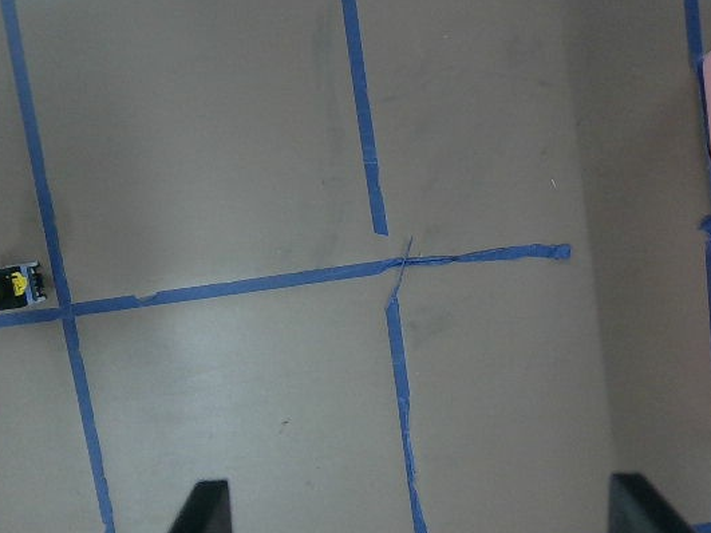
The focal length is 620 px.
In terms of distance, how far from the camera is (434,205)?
0.450m

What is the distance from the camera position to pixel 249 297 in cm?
46.4

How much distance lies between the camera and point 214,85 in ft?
1.465

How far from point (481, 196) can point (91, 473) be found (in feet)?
1.201

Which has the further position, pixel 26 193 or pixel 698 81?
pixel 26 193

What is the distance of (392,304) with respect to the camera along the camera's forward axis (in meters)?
0.460

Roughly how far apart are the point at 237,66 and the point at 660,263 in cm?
33.6

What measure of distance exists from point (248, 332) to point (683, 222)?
328mm

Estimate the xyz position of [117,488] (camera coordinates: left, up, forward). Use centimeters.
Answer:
(18.6, -17.3, 48.8)

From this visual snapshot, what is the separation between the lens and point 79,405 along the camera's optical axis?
18.92 inches

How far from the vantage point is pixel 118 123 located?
0.453 metres

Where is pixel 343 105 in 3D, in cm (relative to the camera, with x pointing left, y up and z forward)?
(0.9, 11.5, 44.4)

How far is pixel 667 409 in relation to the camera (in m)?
0.461

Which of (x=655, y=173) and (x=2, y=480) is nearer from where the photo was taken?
(x=655, y=173)

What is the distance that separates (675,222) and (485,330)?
6.17 inches

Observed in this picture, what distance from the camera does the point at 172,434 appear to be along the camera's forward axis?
480mm

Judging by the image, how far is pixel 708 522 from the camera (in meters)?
0.470

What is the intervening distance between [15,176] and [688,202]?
49.0 cm

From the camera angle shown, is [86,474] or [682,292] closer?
[682,292]

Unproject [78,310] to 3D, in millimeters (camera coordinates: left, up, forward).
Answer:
(208, -33, 471)
